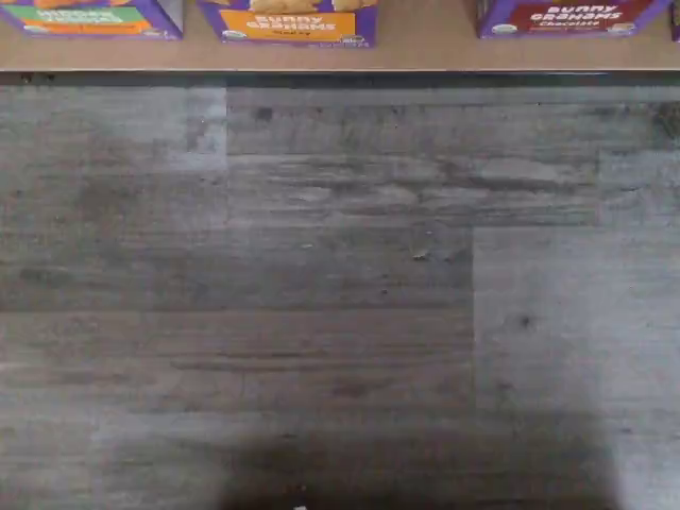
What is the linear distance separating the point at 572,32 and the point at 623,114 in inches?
4.94

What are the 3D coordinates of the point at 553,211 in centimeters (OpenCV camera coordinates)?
(20.5, -5.5, 64.5)

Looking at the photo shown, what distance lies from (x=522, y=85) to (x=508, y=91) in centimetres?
1.5

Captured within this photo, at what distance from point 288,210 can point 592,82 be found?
33.1 cm

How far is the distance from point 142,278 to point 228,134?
17.0cm

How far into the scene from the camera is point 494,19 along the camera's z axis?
0.530m

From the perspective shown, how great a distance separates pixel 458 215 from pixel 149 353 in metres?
0.342

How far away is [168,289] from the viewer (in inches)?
25.57

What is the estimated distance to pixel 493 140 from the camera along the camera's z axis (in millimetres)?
647

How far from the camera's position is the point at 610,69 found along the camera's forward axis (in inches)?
22.77

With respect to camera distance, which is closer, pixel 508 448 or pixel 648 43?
pixel 648 43

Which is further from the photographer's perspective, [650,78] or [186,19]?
[650,78]

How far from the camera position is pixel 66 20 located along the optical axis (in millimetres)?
529

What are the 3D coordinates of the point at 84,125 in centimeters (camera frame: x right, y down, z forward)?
(-26.7, -14.2, 65.1)

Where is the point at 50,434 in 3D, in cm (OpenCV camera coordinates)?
(-30.1, 16.9, 65.0)

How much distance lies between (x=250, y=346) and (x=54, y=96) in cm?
32.1

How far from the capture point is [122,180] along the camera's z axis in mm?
651

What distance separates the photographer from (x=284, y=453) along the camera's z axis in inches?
25.50

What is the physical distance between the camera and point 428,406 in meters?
0.646

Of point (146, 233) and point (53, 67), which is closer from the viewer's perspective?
point (53, 67)

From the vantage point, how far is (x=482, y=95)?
25.48 inches
